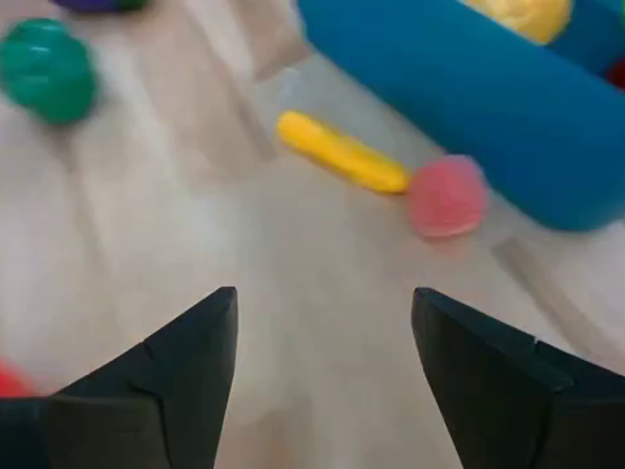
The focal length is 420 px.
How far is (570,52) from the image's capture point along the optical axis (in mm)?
185

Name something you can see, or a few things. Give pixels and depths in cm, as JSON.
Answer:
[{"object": "yellow stick", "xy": [340, 154], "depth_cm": 17.0}]

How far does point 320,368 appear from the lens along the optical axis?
0.143 m

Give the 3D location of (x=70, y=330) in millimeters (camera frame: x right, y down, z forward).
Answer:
(-96, 38, 165)

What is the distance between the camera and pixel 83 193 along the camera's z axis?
0.198 m

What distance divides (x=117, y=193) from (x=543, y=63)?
0.174 m

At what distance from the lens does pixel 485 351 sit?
7.6cm

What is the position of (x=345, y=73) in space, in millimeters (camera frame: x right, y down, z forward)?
(16, -77, 202)

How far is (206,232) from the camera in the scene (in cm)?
17.6

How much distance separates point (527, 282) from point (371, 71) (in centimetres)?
10.3

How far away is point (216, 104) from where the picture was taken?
8.29 inches

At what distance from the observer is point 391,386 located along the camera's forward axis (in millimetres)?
137

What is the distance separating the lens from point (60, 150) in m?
0.215

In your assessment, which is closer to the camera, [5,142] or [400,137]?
[400,137]

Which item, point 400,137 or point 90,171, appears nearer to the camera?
point 400,137

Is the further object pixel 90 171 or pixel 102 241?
pixel 90 171

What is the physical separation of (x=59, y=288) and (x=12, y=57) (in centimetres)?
10.7
